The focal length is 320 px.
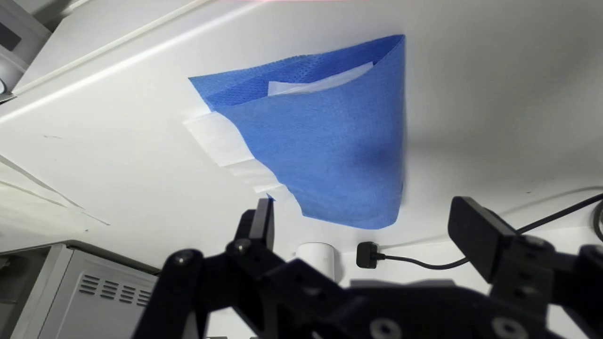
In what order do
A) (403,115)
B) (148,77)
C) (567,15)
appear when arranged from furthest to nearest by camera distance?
(403,115)
(148,77)
(567,15)

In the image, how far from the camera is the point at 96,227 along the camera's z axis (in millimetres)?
622

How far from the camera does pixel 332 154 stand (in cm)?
35.2

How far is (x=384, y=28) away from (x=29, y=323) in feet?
2.46

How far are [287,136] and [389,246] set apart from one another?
16.93 inches

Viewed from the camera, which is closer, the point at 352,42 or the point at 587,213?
the point at 352,42

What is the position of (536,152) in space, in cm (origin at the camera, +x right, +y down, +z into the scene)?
(28.5, -2.0, 38.3)

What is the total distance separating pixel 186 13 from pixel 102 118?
160 millimetres

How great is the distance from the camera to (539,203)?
19.21 inches

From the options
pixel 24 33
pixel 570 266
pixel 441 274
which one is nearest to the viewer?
pixel 570 266

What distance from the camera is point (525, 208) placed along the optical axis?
504 mm

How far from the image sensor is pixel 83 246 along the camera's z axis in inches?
28.21

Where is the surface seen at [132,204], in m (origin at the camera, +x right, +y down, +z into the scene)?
(-0.272, 0.058, 0.534)

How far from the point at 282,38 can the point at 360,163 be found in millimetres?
161

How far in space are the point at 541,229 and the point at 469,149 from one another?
0.33m

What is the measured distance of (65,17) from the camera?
0.50 metres

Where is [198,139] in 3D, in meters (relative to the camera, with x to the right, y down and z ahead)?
(-0.116, -0.035, 0.380)

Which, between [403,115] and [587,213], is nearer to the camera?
[403,115]

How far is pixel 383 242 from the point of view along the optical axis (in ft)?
2.12

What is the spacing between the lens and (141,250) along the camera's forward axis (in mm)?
731

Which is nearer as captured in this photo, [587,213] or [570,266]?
[570,266]

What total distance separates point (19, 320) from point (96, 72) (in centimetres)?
56.9

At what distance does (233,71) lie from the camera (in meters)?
0.29
